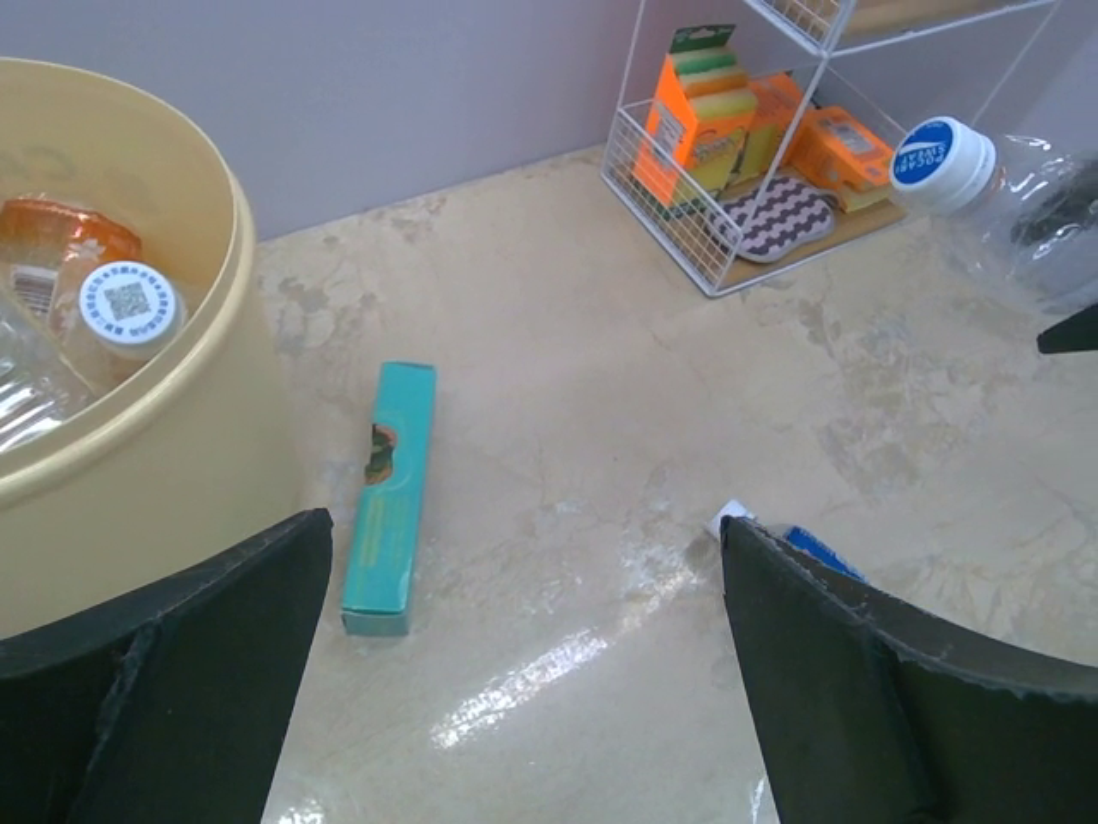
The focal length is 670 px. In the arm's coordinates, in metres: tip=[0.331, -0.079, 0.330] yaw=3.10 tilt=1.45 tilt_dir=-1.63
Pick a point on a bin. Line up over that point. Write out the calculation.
Bin: at (174, 467)
Spot straight below the gripper: (476, 753)
Error right in the picture ≈ -0.137 m
Error up in the picture ≈ 0.077 m
Picture right, in the arm's axes = (cos(yaw), sin(yaw)) = (cos(3.10), sin(3.10)) = (-0.999, 0.042)
Picture up, in the arm's axes = (-sin(yaw), cos(yaw)) = (-0.042, -0.999)
Move = error right · picture right + error up · picture up = -0.137 · (-0.999, 0.042) + 0.077 · (-0.042, -0.999) = (0.134, -0.083) m
New position = tip + move = (0.331, -0.079) + (0.134, -0.083) = (0.465, -0.162) m
Distance to move = √(0.134² + (-0.083)²) = 0.158 m
Lined up before the move (within 0.02 m)? 0.158 ≥ 0.02, so no
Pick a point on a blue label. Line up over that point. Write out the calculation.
Blue label: at (923, 150)
Spot straight below the gripper: (476, 753)
Error right in the picture ≈ 0.148 m
Error up in the picture ≈ 0.159 m
Picture right, in the arm's axes = (cos(yaw), sin(yaw)) = (cos(3.10), sin(3.10)) = (-0.999, 0.042)
Picture up, in the arm's axes = (-sin(yaw), cos(yaw)) = (-0.042, -0.999)
Move = error right · picture right + error up · picture up = 0.148 · (-0.999, 0.042) + 0.159 · (-0.042, -0.999) = (-0.155, -0.153) m
New position = tip + move = (0.331, -0.079) + (-0.155, -0.153) = (0.176, -0.232) m
Distance to move = √((-0.155)² + (-0.153)²) = 0.218 m
Lined up before the move (within 0.02 m)? 0.218 ≥ 0.02, so no
